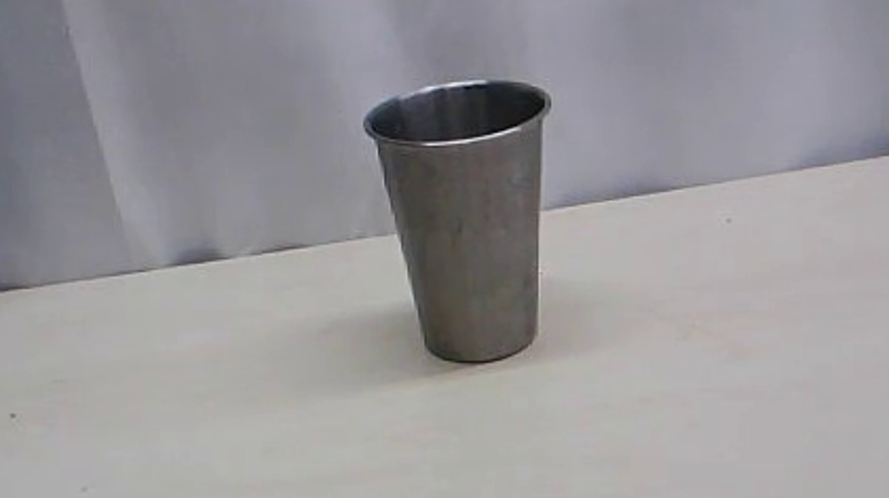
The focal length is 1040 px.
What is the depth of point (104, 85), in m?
0.606
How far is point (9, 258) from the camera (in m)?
0.667
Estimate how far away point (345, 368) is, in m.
0.544
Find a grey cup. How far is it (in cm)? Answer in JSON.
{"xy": [461, 144], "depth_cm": 45.7}
